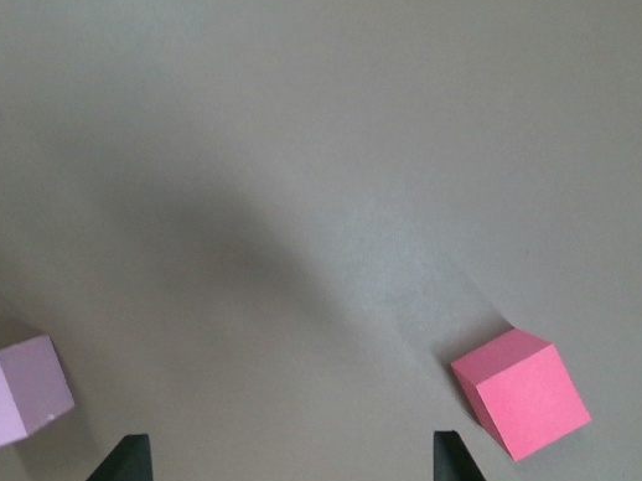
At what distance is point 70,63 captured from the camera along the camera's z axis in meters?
0.37

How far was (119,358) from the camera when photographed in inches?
14.41

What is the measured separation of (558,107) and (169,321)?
13.41 inches

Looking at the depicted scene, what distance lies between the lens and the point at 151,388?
366 mm

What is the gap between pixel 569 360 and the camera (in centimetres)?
36.7

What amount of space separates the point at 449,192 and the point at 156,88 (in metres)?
0.23

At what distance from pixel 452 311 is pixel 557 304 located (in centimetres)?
8.2

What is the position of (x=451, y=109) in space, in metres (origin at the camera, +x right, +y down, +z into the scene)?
(0.100, -0.099, 0.368)

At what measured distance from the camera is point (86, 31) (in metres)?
0.37

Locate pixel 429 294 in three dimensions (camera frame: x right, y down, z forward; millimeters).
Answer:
(83, 42, 367)

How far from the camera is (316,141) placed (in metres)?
0.37

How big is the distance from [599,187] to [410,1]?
20.3cm

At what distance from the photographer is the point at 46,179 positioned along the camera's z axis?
1.202 ft

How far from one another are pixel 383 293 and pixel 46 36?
320 millimetres

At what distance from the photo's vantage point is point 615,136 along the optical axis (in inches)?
14.51

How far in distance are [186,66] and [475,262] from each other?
0.27 m

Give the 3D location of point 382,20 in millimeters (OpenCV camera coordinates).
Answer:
(46, -166, 369)

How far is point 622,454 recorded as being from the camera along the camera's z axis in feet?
1.20
